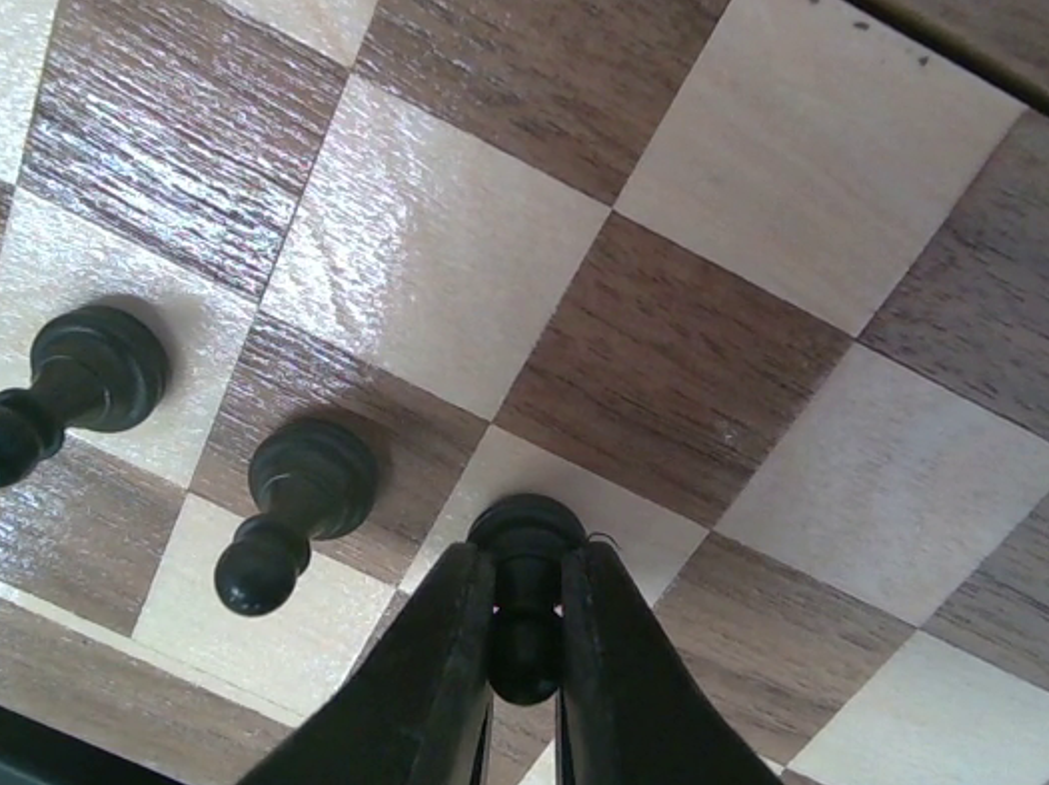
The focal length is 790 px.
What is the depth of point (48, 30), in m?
0.08
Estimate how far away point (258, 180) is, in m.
0.09
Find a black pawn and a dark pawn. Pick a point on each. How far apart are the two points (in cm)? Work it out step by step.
Black pawn: at (314, 472), depth: about 9.1 cm
Dark pawn: at (100, 370), depth: about 8.8 cm
Offset across the image: about 2.6 cm
Depth offset = 9.1 - 8.8 = 0.3 cm
Straight-line distance = sqrt(offset across the image^2 + depth offset^2) = sqrt(2.6^2 + 0.3^2) = 2.6 cm
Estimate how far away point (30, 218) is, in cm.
9.0
